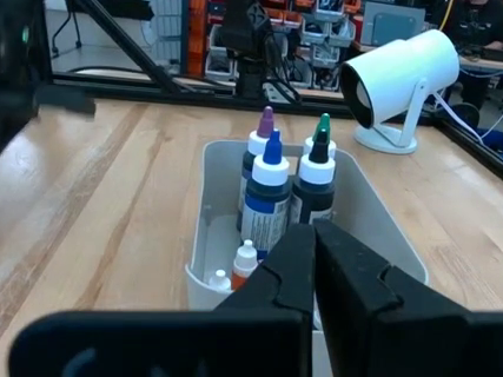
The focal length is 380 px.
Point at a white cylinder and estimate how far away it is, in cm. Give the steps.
Pixel: (382, 74)
Opposite edges: (346, 100), (454, 51)
Size in pixels = √((454 − 346)² + (100 − 51)²) = 119 px
Actual size ≈ 17.0 cm
Depth = focal length × actual size / size in pixels = 380 × 17.0 / 119 = 54.3 cm
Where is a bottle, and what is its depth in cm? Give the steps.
Pixel: (269, 187)
Opposite edges: (245, 192), (288, 196)
Size in pixels = √((288 − 245)² + (196 − 192)²) = 43 px
Actual size ≈ 3.4 cm
Depth = focal length × actual size / size in pixels = 380 × 3.4 / 43 = 30.0 cm
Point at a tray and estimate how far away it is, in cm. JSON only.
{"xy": [363, 218], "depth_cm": 32.4}
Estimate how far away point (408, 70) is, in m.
0.538
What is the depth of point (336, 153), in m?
0.369
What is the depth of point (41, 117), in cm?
55.3
